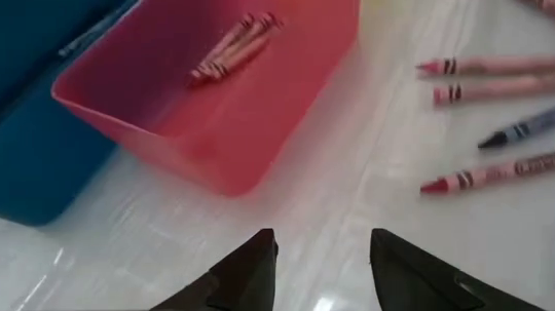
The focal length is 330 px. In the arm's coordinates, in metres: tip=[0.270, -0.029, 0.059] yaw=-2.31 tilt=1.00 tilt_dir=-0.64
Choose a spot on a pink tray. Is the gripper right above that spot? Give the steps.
Pink tray: at (268, 112)
Spot straight below the gripper: (334, 300)
Error right in the picture ≈ -0.030 m
Error up in the picture ≈ 0.108 m
Picture right, in the arm's axes = (cos(yaw), sin(yaw)) = (cos(-2.31), sin(-2.31)) = (-0.674, -0.739)
Picture up, in the arm's axes = (-sin(yaw), cos(yaw)) = (0.739, -0.674)
Move = error right × picture right + error up × picture up = -0.030 × (-0.674, -0.739) + 0.108 × (0.739, -0.674) = (0.100, -0.051) m
Goal = tip + move = (0.270, -0.029) + (0.100, -0.051) = (0.370, -0.080) m
Length of the move = √(0.100² + (-0.051)²) = 0.112 m
Lined up (within 0.02 m)? 0.112 ≥ 0.02, so no
